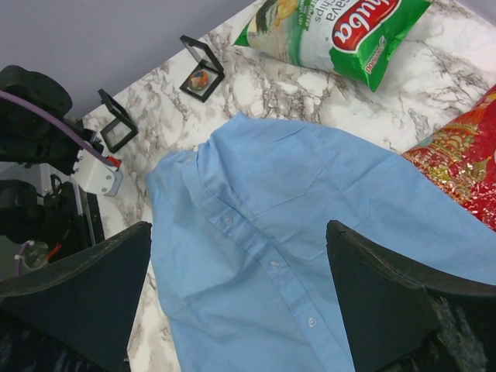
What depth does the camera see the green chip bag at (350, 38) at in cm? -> Approx. 41.9 cm.
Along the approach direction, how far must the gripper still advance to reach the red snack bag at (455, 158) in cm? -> Approx. 17.3 cm.
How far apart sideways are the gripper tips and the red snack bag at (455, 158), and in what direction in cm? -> 25.0 cm to the right.
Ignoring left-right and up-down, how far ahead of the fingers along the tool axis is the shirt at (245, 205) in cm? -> Approx. 12.2 cm.
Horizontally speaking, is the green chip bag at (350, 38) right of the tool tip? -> Yep.
